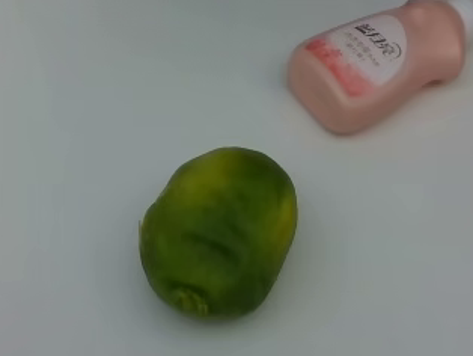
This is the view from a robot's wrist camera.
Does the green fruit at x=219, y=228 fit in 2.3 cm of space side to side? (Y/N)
N

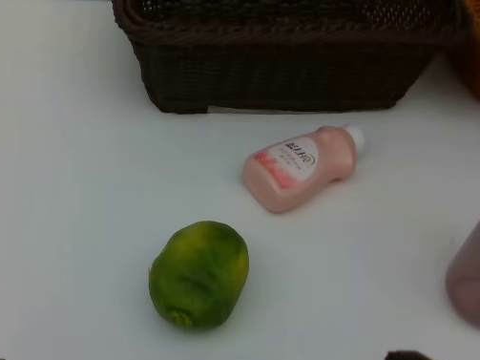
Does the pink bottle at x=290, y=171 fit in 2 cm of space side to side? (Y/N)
N

